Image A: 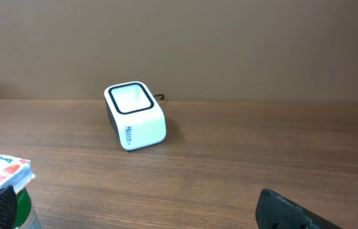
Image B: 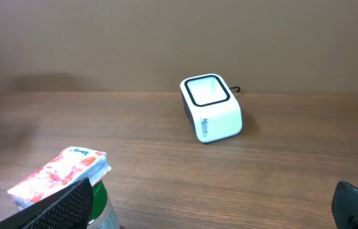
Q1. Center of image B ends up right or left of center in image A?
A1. Left

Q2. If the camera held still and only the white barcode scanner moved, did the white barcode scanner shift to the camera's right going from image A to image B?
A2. Yes

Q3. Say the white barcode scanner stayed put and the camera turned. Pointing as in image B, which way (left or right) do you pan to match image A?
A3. Right

